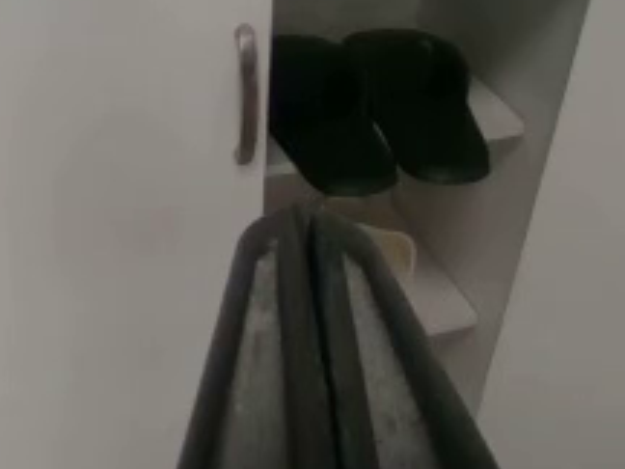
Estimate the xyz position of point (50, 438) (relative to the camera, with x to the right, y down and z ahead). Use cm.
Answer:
(-18.1, 14.1, 63.6)

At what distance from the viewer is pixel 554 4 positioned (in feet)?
2.177

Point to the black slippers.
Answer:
[380, 108]

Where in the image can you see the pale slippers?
[400, 250]

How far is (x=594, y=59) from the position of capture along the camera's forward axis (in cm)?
62.5

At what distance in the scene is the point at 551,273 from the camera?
0.723 m

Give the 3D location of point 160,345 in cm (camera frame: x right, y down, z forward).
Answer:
(-10.3, 7.5, 62.8)

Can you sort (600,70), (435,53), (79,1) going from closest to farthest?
1. (79,1)
2. (600,70)
3. (435,53)

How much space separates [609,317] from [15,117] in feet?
1.508

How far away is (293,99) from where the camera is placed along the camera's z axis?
2.322 feet

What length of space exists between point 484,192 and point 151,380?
0.318 m

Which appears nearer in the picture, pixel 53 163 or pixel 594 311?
pixel 53 163

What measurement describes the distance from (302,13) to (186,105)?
0.323 metres

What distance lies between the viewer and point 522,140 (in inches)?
28.52

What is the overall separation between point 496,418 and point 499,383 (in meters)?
0.040

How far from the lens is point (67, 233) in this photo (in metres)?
0.541

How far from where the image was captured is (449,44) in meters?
0.747

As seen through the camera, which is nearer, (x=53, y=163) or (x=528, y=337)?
(x=53, y=163)

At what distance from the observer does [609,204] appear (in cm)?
67.5
